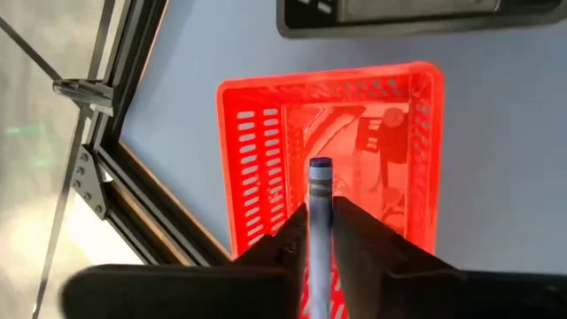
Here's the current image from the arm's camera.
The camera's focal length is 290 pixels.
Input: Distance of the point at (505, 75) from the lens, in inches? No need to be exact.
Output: 6 inches.
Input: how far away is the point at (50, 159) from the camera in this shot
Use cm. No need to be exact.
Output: 197 centimetres.
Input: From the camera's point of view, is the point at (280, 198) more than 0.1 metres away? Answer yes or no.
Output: Yes.
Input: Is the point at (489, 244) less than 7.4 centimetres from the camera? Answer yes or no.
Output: No.
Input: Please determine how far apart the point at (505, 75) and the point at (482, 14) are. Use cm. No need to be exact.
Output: 3 centimetres.
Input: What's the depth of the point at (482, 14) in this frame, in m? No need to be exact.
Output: 0.14 metres.
